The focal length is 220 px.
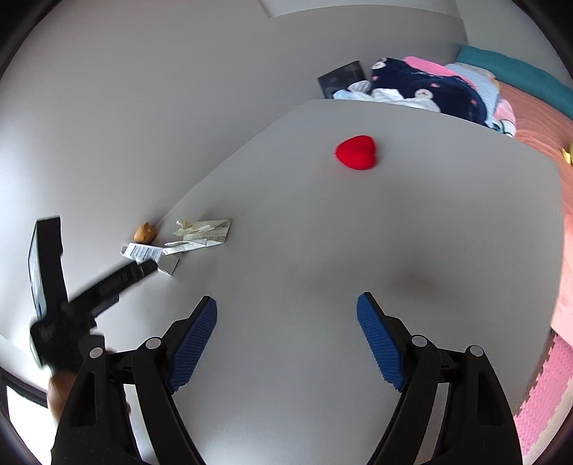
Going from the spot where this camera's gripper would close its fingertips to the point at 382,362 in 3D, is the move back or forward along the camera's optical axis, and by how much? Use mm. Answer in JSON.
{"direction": "back", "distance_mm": 54}

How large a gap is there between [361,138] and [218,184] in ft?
0.743

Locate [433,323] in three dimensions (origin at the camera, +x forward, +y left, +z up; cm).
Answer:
(11.1, -9.6, -5.3)

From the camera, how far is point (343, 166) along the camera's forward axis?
0.766ft

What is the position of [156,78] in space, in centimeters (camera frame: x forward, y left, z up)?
(23.5, 21.0, 26.6)

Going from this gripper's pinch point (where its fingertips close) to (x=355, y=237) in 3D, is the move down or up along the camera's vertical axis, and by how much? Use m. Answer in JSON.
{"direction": "up", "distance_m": 0.040}

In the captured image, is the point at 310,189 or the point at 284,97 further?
the point at 284,97

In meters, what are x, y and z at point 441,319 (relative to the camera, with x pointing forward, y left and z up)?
(0.109, -0.101, -0.051)

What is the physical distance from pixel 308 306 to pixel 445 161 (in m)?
0.203

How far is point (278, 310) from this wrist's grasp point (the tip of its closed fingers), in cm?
4.1

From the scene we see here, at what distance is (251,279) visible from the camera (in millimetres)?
194

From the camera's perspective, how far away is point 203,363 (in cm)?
16.1

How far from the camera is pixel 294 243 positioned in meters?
0.199

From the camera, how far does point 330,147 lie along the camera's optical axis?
0.266 meters

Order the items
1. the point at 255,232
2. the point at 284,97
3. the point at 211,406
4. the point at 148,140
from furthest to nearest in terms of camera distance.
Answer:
the point at 284,97 → the point at 148,140 → the point at 255,232 → the point at 211,406

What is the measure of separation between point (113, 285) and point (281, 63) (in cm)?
46.6

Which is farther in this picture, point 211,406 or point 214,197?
point 214,197

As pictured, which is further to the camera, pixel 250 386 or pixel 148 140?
pixel 148 140

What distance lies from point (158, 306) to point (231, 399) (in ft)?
0.503

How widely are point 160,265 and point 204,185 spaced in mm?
171

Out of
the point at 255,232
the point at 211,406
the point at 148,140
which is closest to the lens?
the point at 211,406

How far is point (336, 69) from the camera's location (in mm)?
406

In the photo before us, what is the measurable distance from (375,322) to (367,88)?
0.573 metres

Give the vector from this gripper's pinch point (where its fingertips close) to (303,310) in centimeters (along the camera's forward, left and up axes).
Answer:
(2.8, -1.2, -1.5)

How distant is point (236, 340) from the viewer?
0.164 metres

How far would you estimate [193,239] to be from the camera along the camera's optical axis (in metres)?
0.225

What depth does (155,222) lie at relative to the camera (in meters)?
0.357
